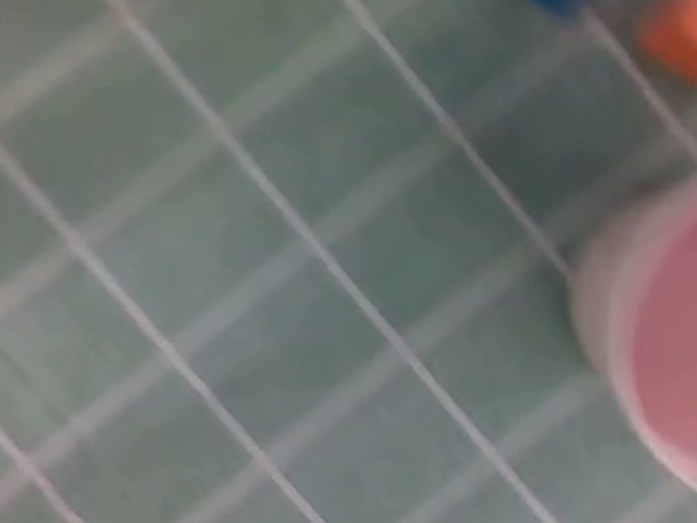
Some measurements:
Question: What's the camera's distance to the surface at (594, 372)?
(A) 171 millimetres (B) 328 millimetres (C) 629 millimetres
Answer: B

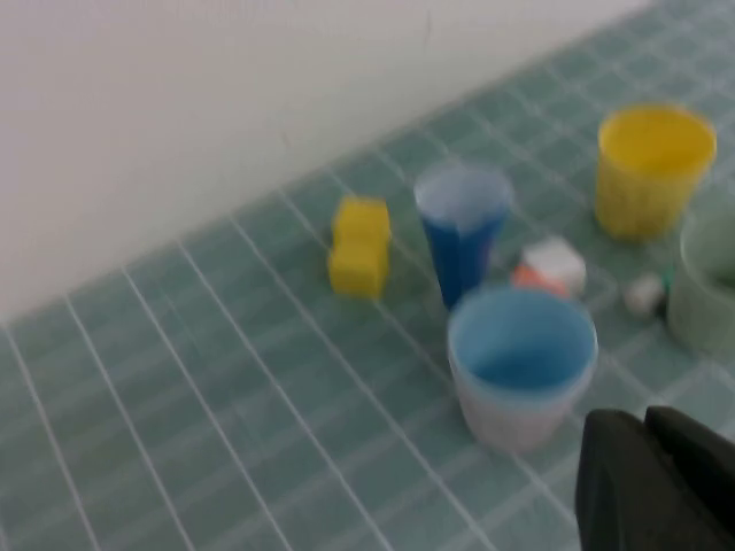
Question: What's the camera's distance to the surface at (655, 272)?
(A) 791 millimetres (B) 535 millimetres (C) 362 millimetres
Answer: B

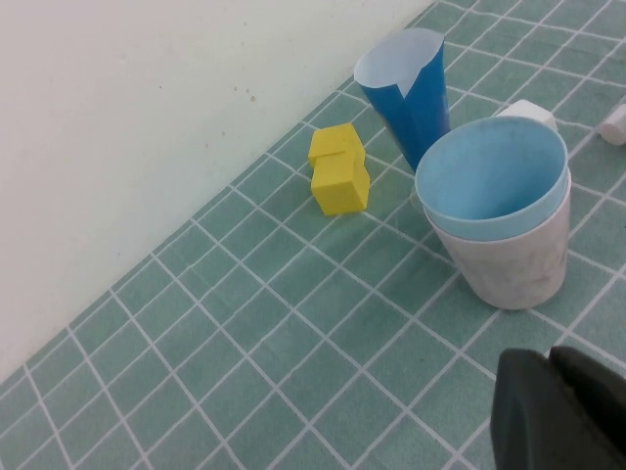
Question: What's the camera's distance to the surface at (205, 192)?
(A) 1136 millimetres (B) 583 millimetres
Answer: B

